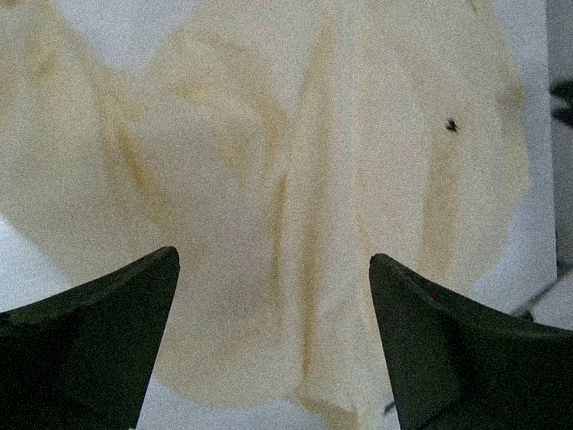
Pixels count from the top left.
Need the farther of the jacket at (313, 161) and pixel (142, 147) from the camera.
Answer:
Seen from the camera, of the jacket at (313, 161) and pixel (142, 147) the further one is the jacket at (313, 161).
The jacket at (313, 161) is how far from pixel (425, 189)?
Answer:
Straight-line distance, pixel (425, 189) to the jacket at (313, 161): 0.178 m.
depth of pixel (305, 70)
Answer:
The camera's distance to pixel (305, 70) comes out to 0.331 m.
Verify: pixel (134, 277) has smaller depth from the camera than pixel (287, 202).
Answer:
Yes
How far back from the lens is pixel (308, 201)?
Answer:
The distance between the lens and pixel (308, 201) is 0.343 m.
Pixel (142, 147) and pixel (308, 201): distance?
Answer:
Pixel (142, 147) and pixel (308, 201) sit about 0.158 m from each other.
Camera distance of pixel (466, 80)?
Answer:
Looking through the camera, pixel (466, 80) is about 0.468 m away.
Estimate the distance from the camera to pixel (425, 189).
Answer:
From the lens, pixel (425, 189) is about 0.440 m away.
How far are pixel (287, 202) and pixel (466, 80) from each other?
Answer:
The straight-line distance between pixel (287, 202) and pixel (466, 80) is 0.326 m.
